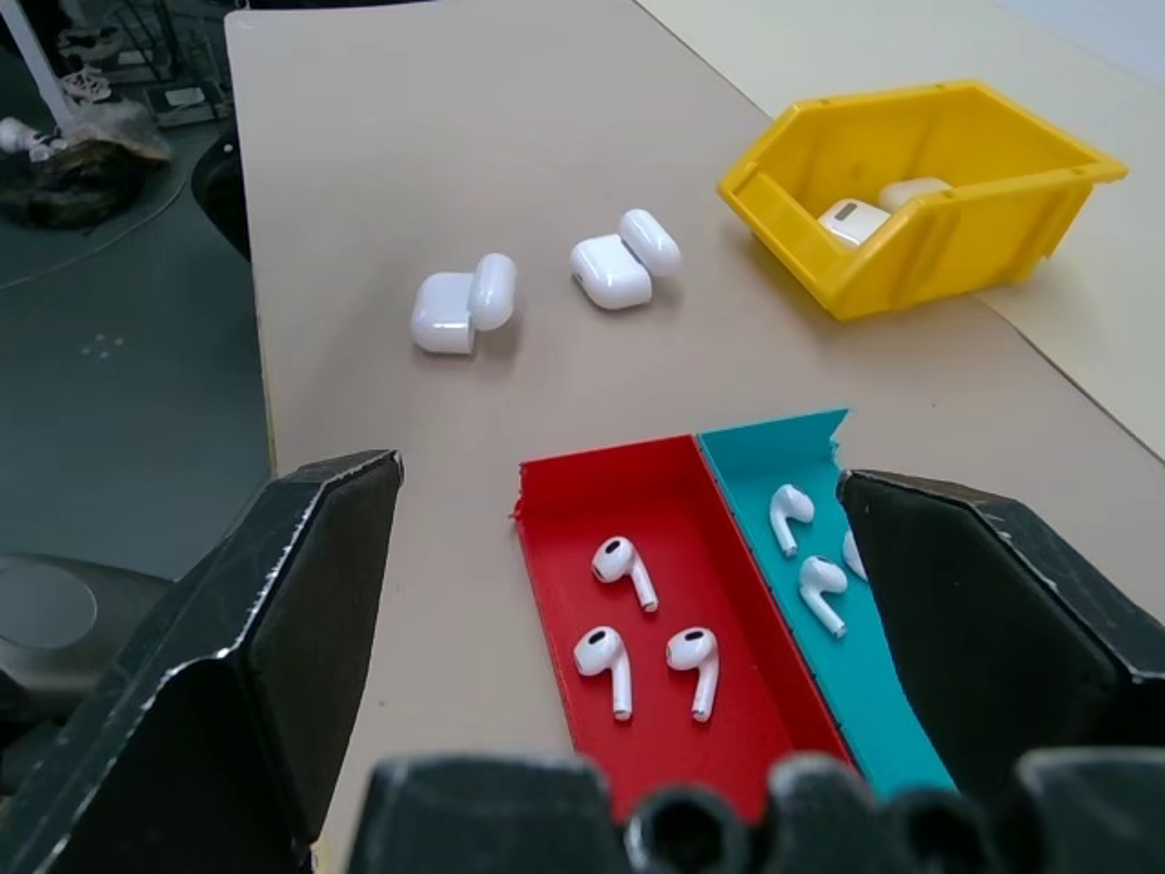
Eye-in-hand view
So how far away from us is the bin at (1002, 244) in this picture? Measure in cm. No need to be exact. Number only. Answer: 39
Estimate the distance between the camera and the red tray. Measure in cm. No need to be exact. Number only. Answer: 30
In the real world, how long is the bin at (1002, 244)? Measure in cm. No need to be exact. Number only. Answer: 20
